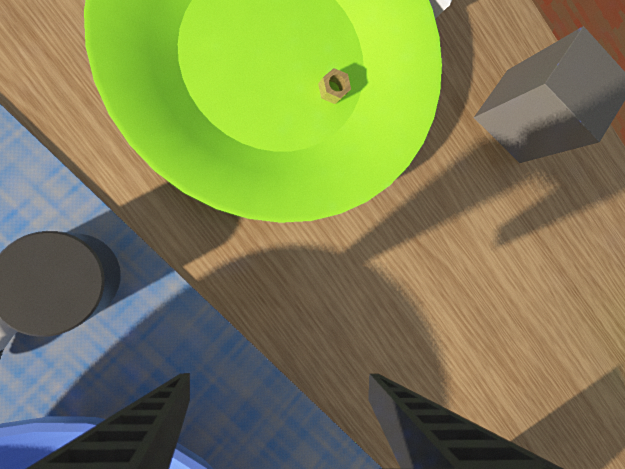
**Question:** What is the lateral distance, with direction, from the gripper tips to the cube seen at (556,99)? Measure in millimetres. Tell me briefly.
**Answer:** Roughly 157 mm right.

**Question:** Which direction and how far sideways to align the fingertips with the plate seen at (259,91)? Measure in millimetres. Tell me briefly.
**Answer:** Best guess: 8 mm left.

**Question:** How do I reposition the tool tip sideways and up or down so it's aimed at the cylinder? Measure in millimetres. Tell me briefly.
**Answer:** Jog 96 mm left and 43 mm up.

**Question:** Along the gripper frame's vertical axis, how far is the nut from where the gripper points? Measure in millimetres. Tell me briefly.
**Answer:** Looks like 151 mm up.

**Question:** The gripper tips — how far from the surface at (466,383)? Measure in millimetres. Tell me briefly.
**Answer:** Distance is 151 mm.

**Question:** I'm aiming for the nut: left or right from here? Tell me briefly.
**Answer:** right

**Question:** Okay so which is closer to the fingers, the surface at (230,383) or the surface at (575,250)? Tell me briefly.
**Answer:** The surface at (230,383), it's closer.

